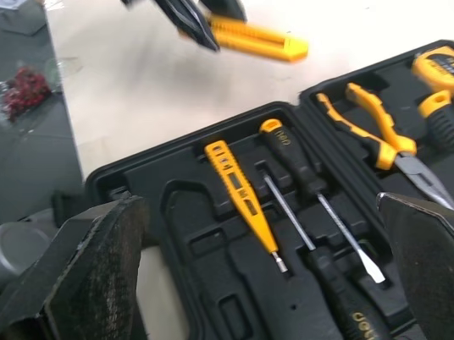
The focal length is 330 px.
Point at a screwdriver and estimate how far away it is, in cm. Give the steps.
Location: (280, 139)
Edges: (266, 120), (380, 282)
Size in pixels = sqrt((380 - 266)**2 + (282 - 120)**2) = 198 px
True size ~ 15.8 cm
Depth = focal length * true size / size in pixels = 330 * 15.8 / 198 = 26.3 cm
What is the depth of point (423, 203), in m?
0.083
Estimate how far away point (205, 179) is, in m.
0.272
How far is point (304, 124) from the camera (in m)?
0.290
